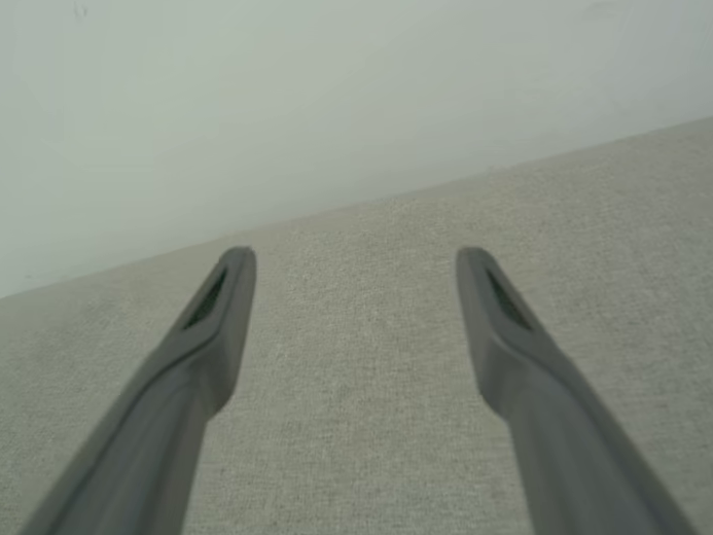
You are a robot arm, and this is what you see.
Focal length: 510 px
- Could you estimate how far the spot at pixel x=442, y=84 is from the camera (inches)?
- 21.8 inches from the camera.
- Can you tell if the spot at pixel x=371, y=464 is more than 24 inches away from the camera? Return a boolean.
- false
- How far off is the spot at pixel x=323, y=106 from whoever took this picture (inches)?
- 23.0 inches.
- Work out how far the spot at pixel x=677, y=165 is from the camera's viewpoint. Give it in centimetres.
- Roughly 35.1 centimetres from the viewpoint.
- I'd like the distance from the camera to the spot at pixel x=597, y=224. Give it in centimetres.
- About 32.3 centimetres from the camera.
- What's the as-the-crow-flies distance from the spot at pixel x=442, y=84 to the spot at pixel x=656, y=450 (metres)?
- approx 0.446 metres
